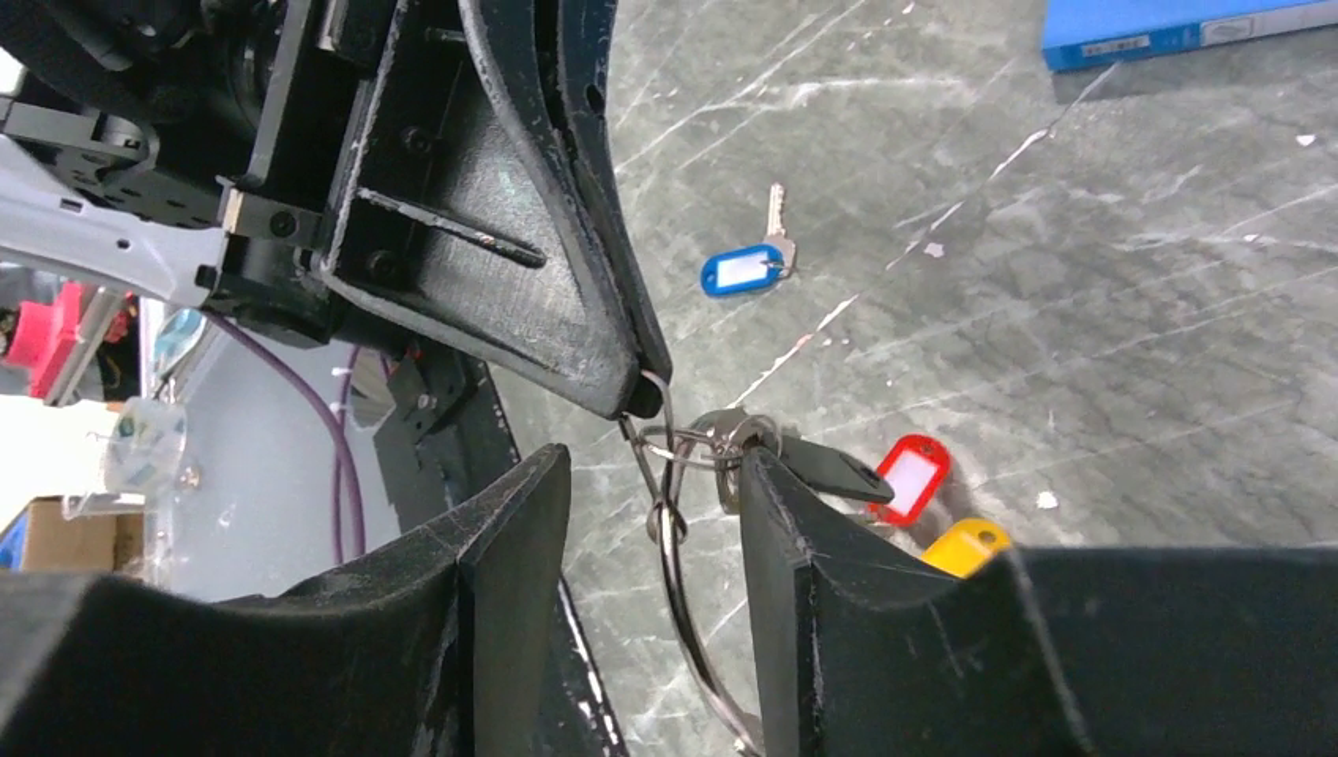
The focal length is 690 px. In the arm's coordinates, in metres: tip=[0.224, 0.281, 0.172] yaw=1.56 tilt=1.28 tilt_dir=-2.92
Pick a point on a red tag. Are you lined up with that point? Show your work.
Red tag: pixel (917, 464)
Where the gripper would land if lowered straight down: (914, 527)
Offset right in the picture ≈ 0.010 m
Offset up in the picture ≈ 0.021 m
Picture right, in the arm's axes = (cos(yaw), sin(yaw)) = (cos(1.56), sin(1.56)) = (0.011, 1.000)
Picture up, in the arm's axes = (-sin(yaw), cos(yaw)) = (-1.000, 0.011)
Move = offset right · picture right + offset up · picture up = 0.010 · (0.011, 1.000) + 0.021 · (-1.000, 0.011) = (-0.021, 0.010) m
Goal = tip + move = (0.224, 0.281) + (-0.021, 0.010) = (0.203, 0.291) m
Length of the move = √((-0.021)² + 0.010²) = 0.023 m
Lined up (within 0.02 m)? 0.023 ≥ 0.02, so no
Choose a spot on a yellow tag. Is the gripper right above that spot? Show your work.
Yellow tag: pixel (972, 540)
Where the gripper would land if lowered straight down: (914, 527)
Offset right in the picture ≈ 0.024 m
Offset up in the picture ≈ -0.008 m
Picture right, in the arm's axes = (cos(yaw), sin(yaw)) = (cos(1.56), sin(1.56)) = (0.011, 1.000)
Picture up, in the arm's axes = (-sin(yaw), cos(yaw)) = (-1.000, 0.011)
Move = offset right · picture right + offset up · picture up = 0.024 · (0.011, 1.000) + (-0.008) · (-1.000, 0.011) = (0.008, 0.024) m
Goal = tip + move = (0.224, 0.281) + (0.008, 0.024) = (0.232, 0.305) m
Length of the move = √(0.008² + 0.024²) = 0.025 m
Lined up (within 0.02 m)? 0.025 ≥ 0.02, so no
